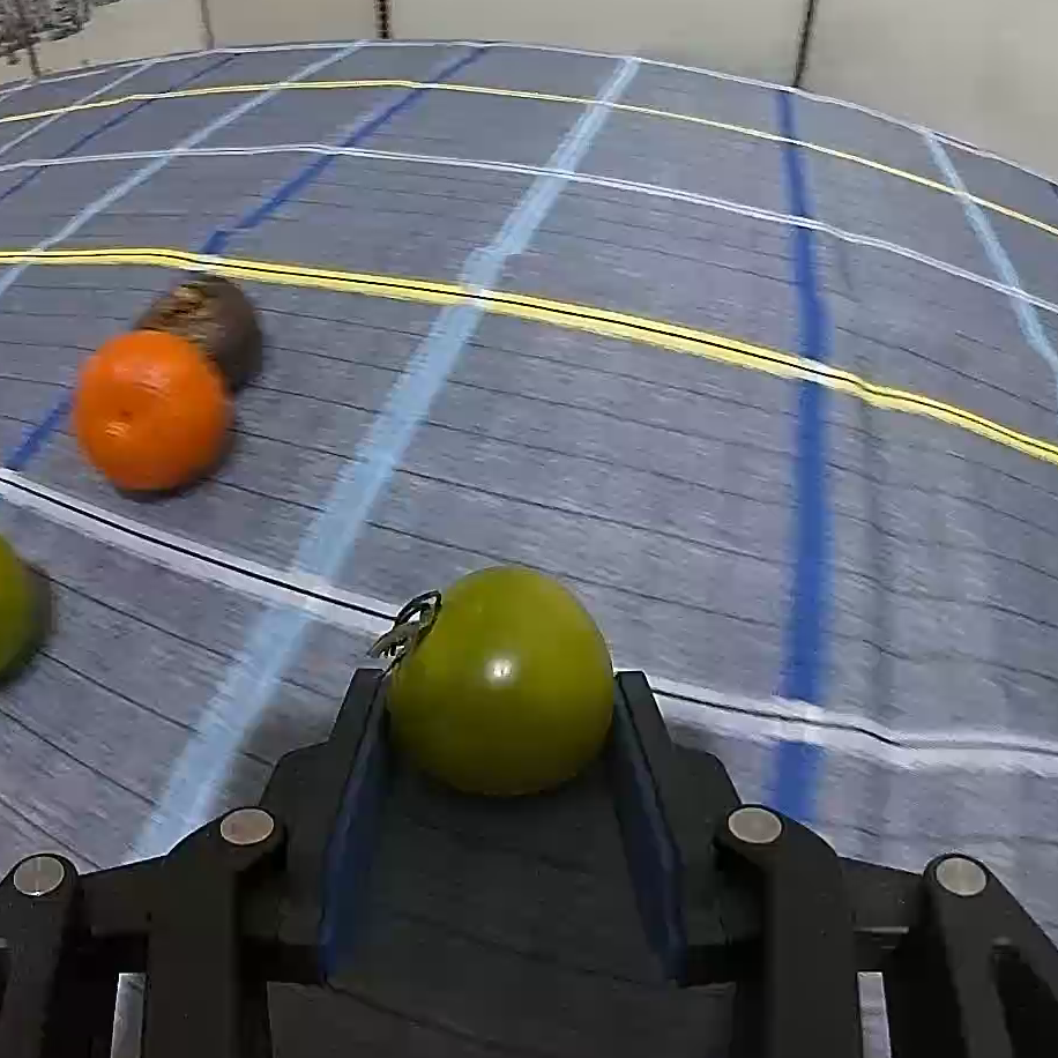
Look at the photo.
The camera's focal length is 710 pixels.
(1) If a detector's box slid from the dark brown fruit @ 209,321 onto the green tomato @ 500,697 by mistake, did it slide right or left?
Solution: Right.
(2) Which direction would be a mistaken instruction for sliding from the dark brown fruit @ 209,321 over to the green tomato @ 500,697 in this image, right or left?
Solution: Left.
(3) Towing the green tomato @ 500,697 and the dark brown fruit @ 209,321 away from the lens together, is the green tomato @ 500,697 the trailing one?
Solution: Yes.
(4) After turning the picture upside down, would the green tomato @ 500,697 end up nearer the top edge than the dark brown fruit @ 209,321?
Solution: Yes.
